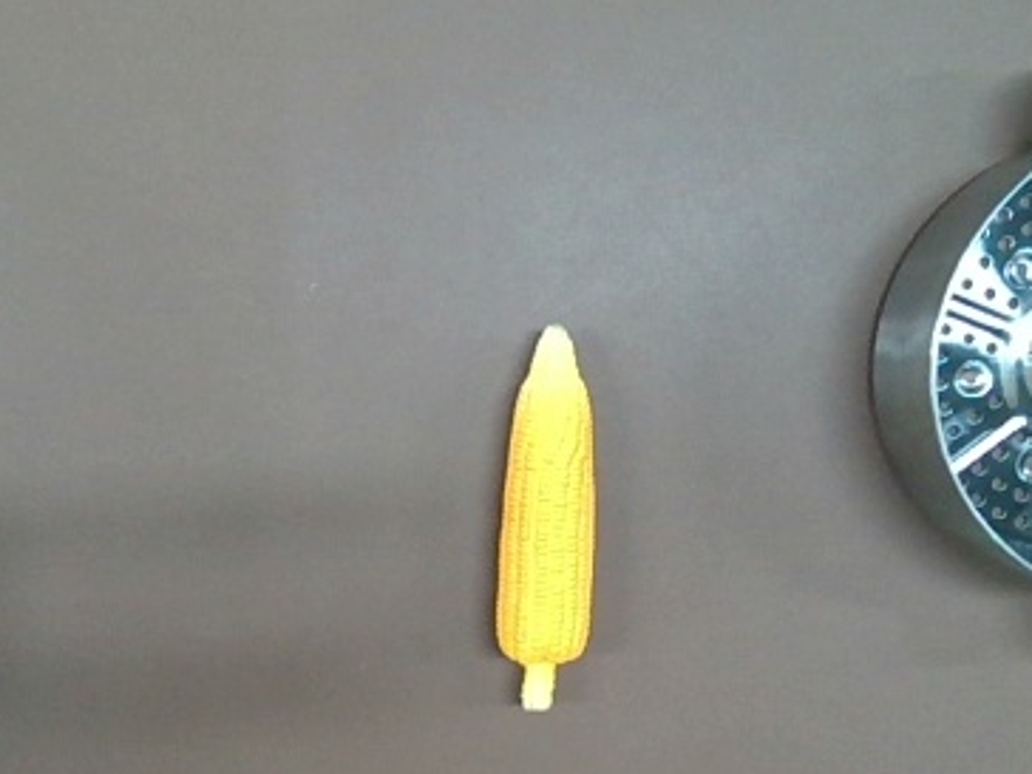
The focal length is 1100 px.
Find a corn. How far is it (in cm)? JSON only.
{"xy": [548, 489], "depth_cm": 57.6}
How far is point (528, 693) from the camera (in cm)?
60.9
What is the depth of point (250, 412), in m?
0.609
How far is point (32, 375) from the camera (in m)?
0.610
